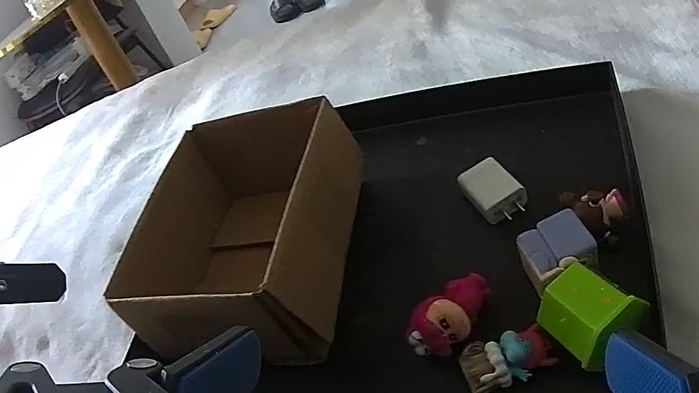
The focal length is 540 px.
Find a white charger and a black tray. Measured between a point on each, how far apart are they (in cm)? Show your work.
White charger: at (493, 190), depth ≈ 40.4 cm
Black tray: at (489, 131), depth ≈ 48.2 cm
Difference in the image plane ≈ 5.5 cm
Depth difference = 48.2 − 40.4 = 7.8 cm
Distance = √(difference in the image plane² + depth difference²) = √(5.5² + 7.8²) = 9.5 cm
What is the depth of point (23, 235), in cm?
68.6
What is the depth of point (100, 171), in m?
0.73
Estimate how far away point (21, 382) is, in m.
0.07
